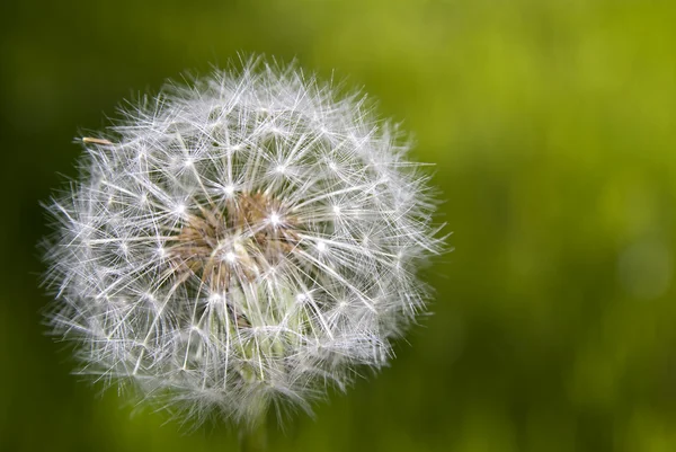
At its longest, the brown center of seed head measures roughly 0.014 m.
